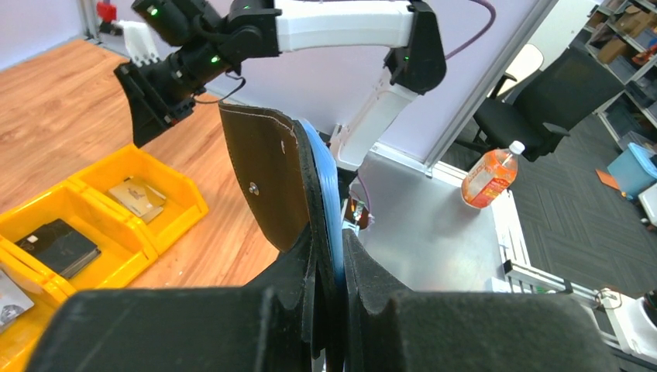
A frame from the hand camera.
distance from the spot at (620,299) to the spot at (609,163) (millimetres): 3818
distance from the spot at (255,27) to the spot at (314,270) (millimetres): 396
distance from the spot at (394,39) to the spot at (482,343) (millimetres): 479
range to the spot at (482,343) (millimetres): 31
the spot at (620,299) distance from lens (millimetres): 800
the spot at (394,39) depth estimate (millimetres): 452
